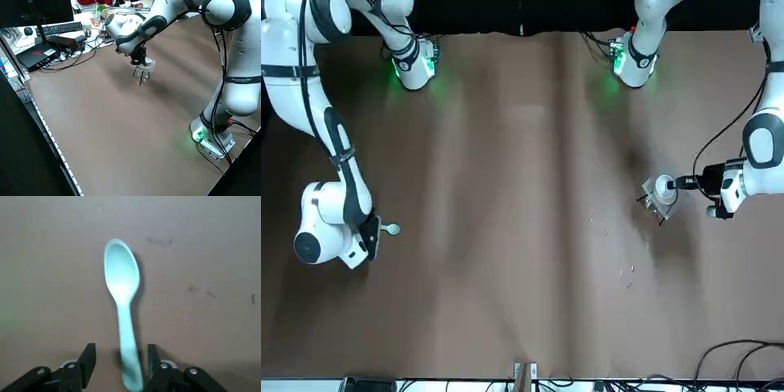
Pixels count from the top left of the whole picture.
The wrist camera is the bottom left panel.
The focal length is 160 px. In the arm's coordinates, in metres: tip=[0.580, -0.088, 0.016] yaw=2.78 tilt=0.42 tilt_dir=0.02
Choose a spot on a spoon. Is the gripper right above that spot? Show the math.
Spoon: pixel (122, 279)
Going straight down, the gripper lands at: (122, 350)
Gap right in the picture ≈ 0.001 m
Gap up in the picture ≈ 0.069 m
Picture right, in the arm's axes = (cos(yaw), sin(yaw)) = (cos(2.78), sin(2.78)) = (-0.935, 0.354)
Picture up, in the arm's axes = (-sin(yaw), cos(yaw)) = (-0.354, -0.935)
Move = gap right × picture right + gap up × picture up = 0.001 × (-0.935, 0.354) + 0.069 × (-0.354, -0.935) = (-0.025, -0.064) m
Goal = tip + move = (0.580, -0.088) + (-0.025, -0.064) = (0.555, -0.152) m
Length of the move = √((-0.025)² + (-0.064)²) = 0.069 m
Lined up (within 0.02 m)? 0.069 ≥ 0.02, so no
